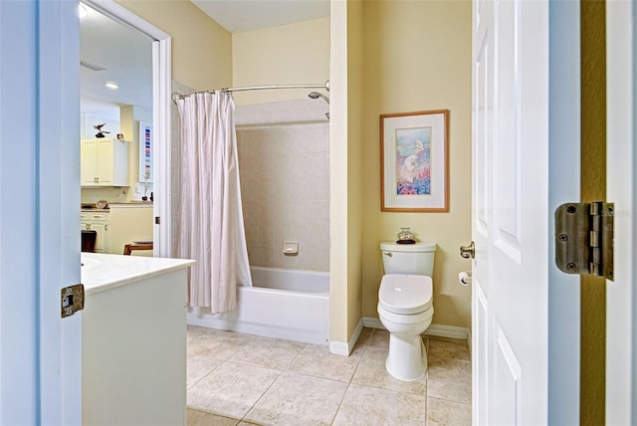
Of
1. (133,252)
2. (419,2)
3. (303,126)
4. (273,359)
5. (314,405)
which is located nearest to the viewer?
(314,405)

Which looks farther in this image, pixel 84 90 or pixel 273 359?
pixel 84 90

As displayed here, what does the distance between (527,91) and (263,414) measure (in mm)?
1702

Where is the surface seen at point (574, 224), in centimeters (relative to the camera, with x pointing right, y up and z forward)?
(31, -1, 39)

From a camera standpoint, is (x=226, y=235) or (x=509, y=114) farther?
(x=226, y=235)

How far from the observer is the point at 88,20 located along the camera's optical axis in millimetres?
2775

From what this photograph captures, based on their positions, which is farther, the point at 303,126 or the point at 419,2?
the point at 303,126

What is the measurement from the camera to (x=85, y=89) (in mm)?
4535

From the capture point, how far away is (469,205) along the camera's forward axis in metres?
2.44

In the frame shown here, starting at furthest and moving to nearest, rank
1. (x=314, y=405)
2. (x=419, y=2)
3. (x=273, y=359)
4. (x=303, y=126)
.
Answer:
(x=303, y=126) → (x=419, y=2) → (x=273, y=359) → (x=314, y=405)

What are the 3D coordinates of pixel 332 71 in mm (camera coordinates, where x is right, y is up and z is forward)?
(95, 937, 2148)

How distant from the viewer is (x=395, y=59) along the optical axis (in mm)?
2584

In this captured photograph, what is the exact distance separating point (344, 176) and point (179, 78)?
1.64 m

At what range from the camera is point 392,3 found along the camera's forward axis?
2582 millimetres

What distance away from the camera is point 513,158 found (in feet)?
1.91

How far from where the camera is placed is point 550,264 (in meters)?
0.41

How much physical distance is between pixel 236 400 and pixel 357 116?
2.00 meters

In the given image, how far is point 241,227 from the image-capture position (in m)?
2.63

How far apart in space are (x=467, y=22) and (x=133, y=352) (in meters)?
2.86

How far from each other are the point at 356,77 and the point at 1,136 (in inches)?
87.9

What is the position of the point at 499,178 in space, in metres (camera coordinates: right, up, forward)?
(0.39, 0.07, 0.70)

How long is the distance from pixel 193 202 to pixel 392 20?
7.05ft

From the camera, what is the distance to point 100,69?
3871mm
